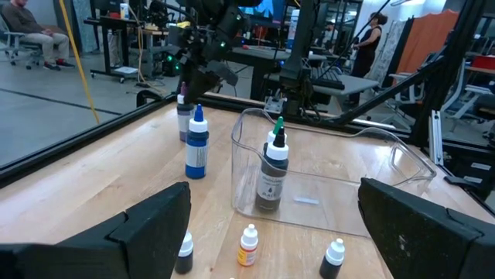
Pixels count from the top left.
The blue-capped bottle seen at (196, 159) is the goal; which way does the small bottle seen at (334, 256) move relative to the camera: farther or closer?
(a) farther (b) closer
a

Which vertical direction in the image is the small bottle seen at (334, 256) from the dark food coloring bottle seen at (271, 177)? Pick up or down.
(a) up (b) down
b

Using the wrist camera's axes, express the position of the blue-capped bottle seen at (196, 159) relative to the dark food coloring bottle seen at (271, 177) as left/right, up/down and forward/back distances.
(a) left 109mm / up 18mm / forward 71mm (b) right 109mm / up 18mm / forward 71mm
a

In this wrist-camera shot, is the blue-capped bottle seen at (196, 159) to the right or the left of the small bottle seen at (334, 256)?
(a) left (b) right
a

